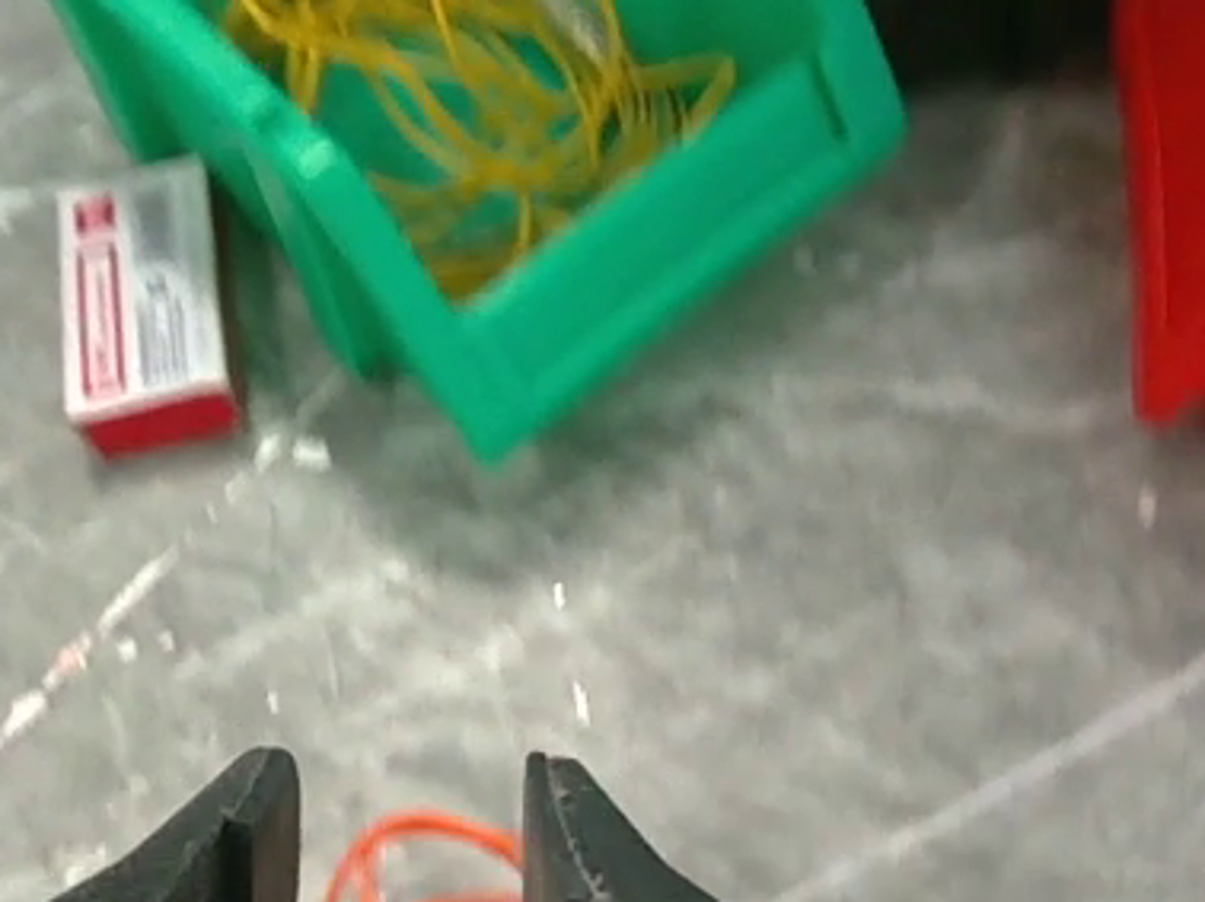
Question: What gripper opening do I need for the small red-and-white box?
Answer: It measures about 39 mm.

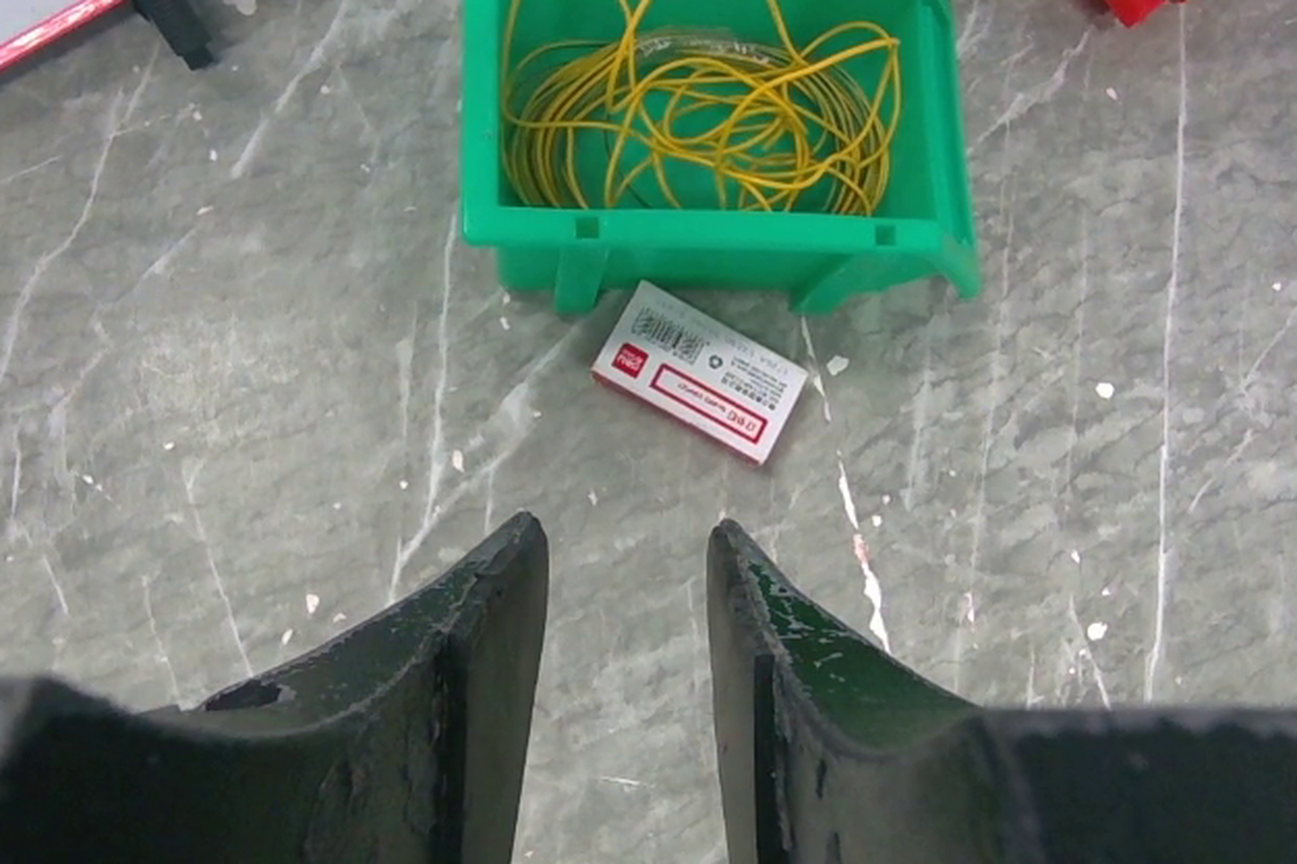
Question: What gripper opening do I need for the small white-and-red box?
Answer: It measures about 38 mm.

